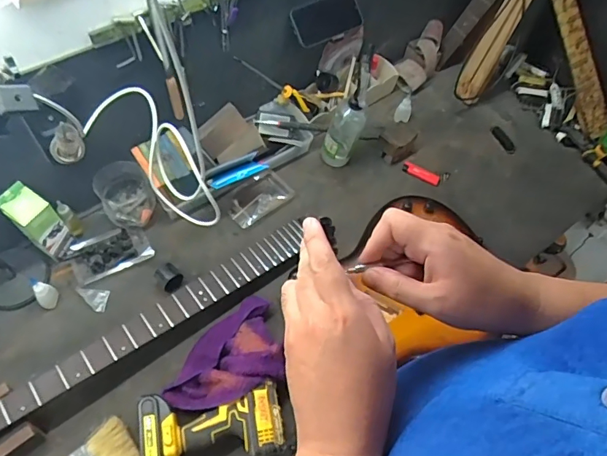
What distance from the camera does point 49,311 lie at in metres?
0.802

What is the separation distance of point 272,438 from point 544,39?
1.090m

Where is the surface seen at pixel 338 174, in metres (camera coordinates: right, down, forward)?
(0.075, -0.115, 1.003)

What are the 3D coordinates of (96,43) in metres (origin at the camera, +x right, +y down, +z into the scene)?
(-0.300, -0.267, 0.670)

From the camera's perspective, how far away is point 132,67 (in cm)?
72.4

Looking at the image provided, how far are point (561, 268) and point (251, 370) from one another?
1.073 meters

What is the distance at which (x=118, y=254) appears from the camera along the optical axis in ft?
2.790

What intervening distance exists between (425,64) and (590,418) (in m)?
1.071

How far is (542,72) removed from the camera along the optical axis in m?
1.197

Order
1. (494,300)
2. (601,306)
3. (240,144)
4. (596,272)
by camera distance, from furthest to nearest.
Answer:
(596,272) > (240,144) > (494,300) > (601,306)

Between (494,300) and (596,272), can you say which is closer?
(494,300)

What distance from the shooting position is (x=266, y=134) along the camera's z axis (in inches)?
39.87

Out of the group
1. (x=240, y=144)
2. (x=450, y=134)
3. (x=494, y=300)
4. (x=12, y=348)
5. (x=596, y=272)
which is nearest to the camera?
(x=494, y=300)

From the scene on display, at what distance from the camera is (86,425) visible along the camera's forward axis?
71.6 cm

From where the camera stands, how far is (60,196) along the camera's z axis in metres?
0.826

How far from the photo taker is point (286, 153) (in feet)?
3.250

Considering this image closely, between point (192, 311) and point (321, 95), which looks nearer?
point (192, 311)

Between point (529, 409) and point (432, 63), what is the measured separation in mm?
1060

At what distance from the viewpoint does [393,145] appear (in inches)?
39.27

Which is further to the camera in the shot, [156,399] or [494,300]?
[156,399]

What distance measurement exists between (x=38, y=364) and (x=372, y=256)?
630 mm

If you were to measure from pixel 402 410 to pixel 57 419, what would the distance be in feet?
1.989

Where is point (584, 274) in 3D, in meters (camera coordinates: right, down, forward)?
(0.829, 0.137, 1.396)
